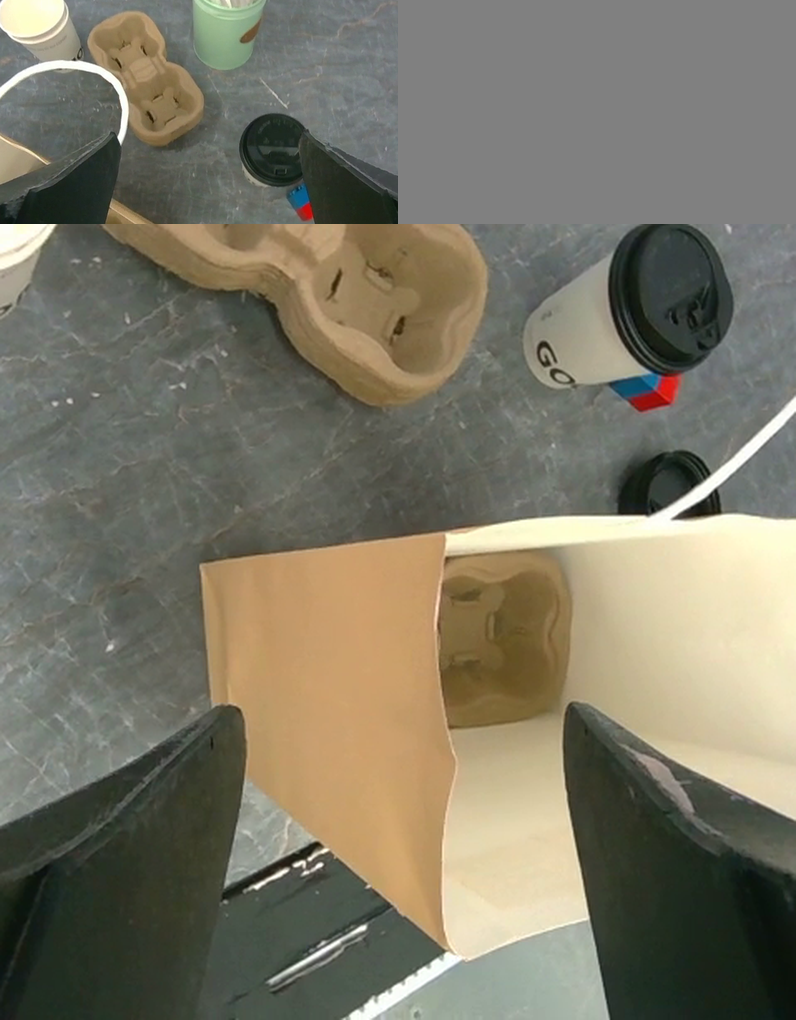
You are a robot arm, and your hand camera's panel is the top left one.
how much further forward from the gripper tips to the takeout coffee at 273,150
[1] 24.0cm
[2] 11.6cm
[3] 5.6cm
[2]
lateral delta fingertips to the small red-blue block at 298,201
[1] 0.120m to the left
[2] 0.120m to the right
[2]
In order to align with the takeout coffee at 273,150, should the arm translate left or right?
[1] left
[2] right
[2]
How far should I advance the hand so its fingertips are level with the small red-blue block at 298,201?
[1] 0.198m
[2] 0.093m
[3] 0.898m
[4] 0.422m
[2]
